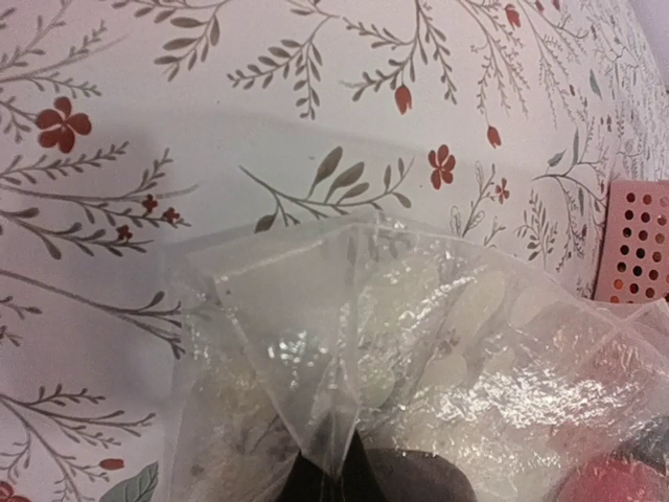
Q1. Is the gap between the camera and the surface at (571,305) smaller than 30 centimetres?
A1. yep

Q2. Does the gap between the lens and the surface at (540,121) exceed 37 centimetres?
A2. nope

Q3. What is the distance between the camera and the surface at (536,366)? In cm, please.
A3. About 20.0 centimetres.

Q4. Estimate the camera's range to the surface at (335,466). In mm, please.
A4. 67 millimetres, roughly.

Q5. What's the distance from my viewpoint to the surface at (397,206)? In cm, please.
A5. 12.4 centimetres or so.

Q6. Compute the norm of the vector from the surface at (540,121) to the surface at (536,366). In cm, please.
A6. approx 15.4 centimetres

